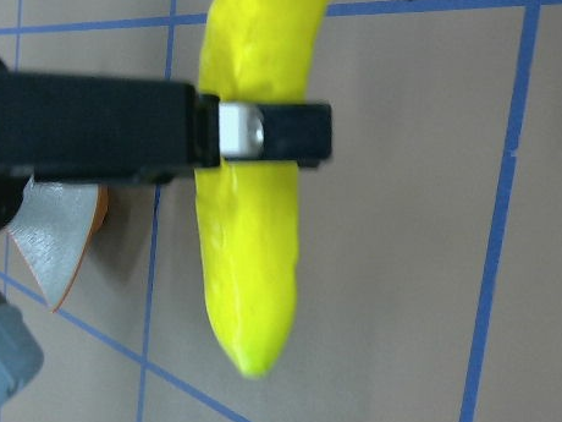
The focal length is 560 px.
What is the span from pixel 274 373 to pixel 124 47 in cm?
45.5

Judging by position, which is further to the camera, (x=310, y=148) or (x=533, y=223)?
(x=533, y=223)

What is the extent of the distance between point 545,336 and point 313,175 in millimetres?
242

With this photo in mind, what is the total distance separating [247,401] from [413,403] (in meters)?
0.210

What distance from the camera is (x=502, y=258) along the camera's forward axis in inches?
15.98

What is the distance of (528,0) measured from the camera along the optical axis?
380 millimetres

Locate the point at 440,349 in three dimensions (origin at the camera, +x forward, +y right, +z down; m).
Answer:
(0.447, 0.127, 0.110)

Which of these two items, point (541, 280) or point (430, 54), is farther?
point (430, 54)

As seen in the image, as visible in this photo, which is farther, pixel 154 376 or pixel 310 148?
pixel 154 376

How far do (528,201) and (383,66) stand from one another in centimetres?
16.5

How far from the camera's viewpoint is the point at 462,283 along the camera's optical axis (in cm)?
42.9

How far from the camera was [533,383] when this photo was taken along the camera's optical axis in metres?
0.397

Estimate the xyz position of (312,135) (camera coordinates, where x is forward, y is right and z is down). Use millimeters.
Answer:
(225, 13, -30)

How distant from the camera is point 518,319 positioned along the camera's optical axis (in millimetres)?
400

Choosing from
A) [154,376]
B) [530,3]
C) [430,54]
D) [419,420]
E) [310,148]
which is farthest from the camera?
[154,376]

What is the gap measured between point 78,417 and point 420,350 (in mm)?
632

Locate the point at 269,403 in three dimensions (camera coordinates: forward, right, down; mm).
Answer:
(589, -11, 198)

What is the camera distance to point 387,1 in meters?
0.460

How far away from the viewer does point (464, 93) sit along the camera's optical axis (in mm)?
418

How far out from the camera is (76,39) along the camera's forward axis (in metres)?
0.825

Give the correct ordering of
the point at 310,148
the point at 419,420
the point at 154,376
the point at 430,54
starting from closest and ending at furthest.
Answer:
the point at 310,148, the point at 430,54, the point at 419,420, the point at 154,376

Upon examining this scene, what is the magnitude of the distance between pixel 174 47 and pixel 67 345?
1.646 ft

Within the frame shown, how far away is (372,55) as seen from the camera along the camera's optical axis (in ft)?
1.555
